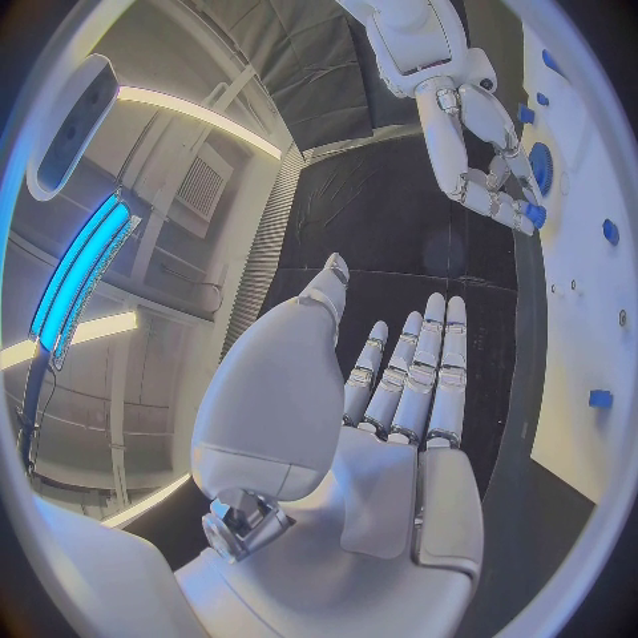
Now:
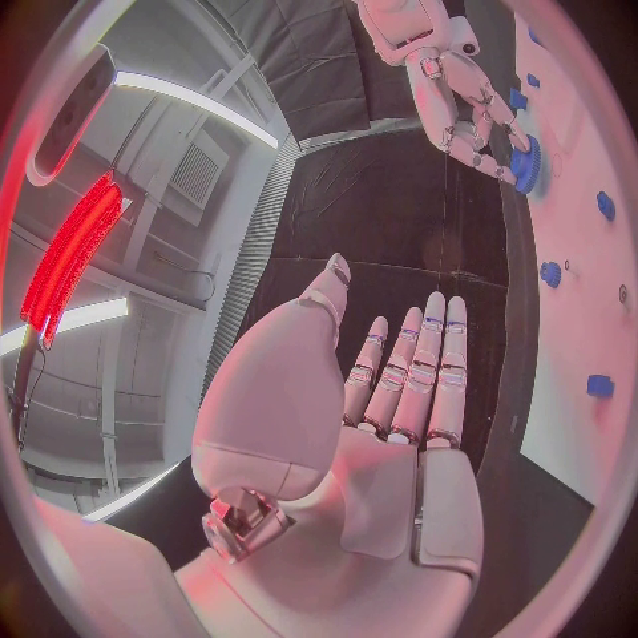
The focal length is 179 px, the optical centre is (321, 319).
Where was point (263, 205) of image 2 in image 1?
[269, 216]
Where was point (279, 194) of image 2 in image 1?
[285, 205]
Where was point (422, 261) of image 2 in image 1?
[426, 266]
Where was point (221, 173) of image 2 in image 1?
[226, 185]
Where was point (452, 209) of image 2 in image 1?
[457, 214]
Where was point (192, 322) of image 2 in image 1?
[200, 333]
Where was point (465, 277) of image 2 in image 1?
[473, 282]
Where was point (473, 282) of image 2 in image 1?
[481, 286]
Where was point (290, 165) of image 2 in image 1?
[294, 176]
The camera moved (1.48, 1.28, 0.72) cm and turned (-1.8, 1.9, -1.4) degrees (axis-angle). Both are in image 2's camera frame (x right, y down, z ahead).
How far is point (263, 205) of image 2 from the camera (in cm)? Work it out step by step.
Match in image 1: (269, 216)
Lens distortion: too large to triangulate
Estimated depth ≈ 157.3 cm
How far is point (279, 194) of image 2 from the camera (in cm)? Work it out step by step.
Match in image 1: (285, 205)
Lens distortion: too large to triangulate
Estimated depth ≈ 144.9 cm
